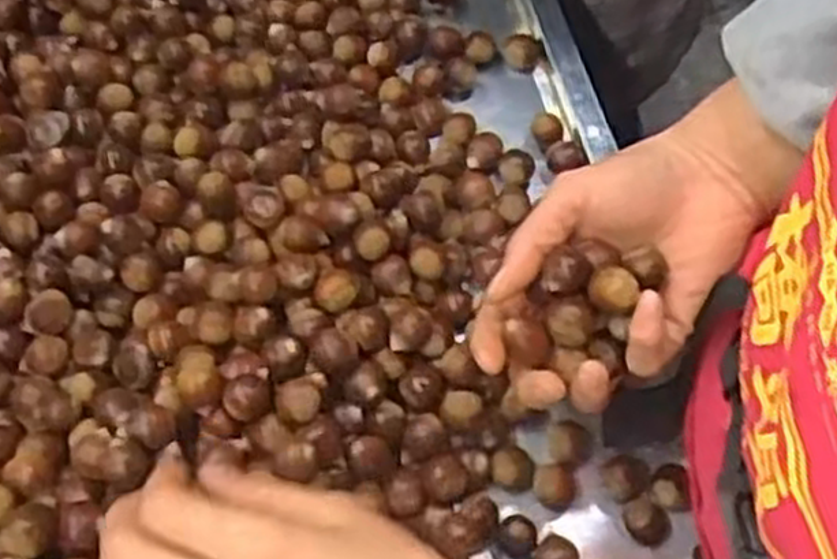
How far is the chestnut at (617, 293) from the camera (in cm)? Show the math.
Endpoints: (587, 290), (640, 290)
Physical size ≈ 2.4 cm
Apparent size = 640 − 587 = 53 px
Focal length ≈ 1050 px
Depth = focal length × physical size ÷ apparent size = 1050 × 2.4 ÷ 53 = 47.5 cm
